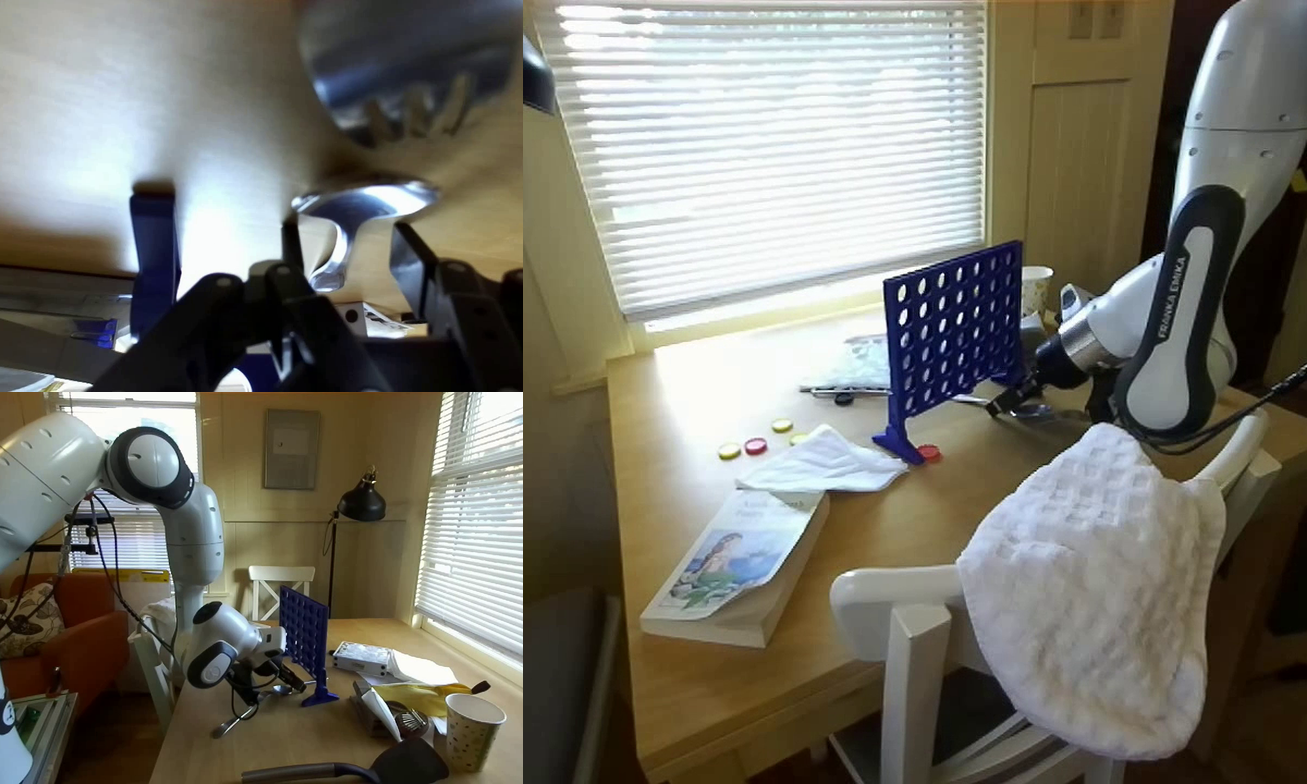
The distance from the camera to the fork at column 410, row 60 is 0.08 m.
Between pixel column 413, row 221 and pixel column 7, row 159, the one that lies farther from the camera is pixel column 413, row 221.
Of pixel column 445, row 144 and pixel column 61, row 236, the one with the larger depth is pixel column 61, row 236.
The z-distance from the camera to pixel column 522, row 375 is 0.07 m.
Pixel column 124, row 197 appears at a camera distance of 0.15 m.
